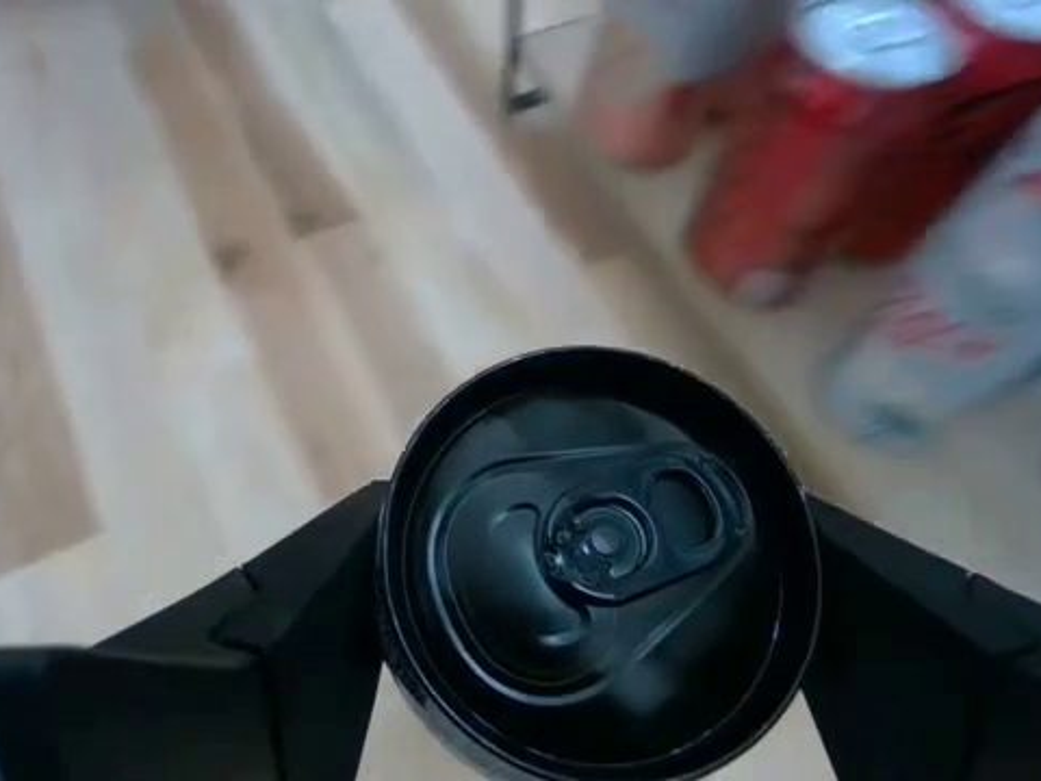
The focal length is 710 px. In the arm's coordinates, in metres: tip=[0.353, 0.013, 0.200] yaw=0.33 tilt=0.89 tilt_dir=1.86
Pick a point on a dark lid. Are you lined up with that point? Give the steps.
Dark lid: at (593, 560)
Where the gripper would land, going straight down: (585, 514)
Gap right in the image ~ -0.002 m
Gap up in the image ~ -0.012 m
Image right, in the arm's axes = (cos(yaw), sin(yaw)) = (cos(0.33), sin(0.33)) = (0.946, 0.324)
Image up, in the arm's axes = (-sin(yaw), cos(yaw)) = (-0.324, 0.946)
Move = gap right * image right + gap up * image up = -0.002 * (0.946, 0.324) + (-0.012) * (-0.324, 0.946) = (0.002, -0.012) m
Goal = tip + move = (0.353, 0.013) + (0.002, -0.012) = (0.355, 0.001) m
Distance to move = sqrt(0.002**2 + (-0.012)**2) = 0.012 m
Lined up (within 0.02 m)? 0.012 < 0.02, so yes
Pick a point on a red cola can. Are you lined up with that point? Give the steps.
Red cola can: at (844, 83)
Where the gripper would land, going straight down: (585, 514)
Gap right in the image ~ 0.098 m
Gap up in the image ~ 0.165 m
Image right, in the arm's axes = (cos(yaw), sin(yaw)) = (cos(0.33), sin(0.33)) = (0.946, 0.324)
Image up, in the arm's axes = (-sin(yaw), cos(yaw)) = (-0.324, 0.946)
Move = gap right * image right + gap up * image up = 0.098 * (0.946, 0.324) + 0.165 * (-0.324, 0.946) = (0.039, 0.188) m
Goal = tip + move = (0.353, 0.013) + (0.039, 0.188) = (0.392, 0.201) m
Distance to move = sqrt(0.039**2 + 0.188**2) = 0.192 m
Lined up (within 0.02 m)? 0.192 >= 0.02, so no
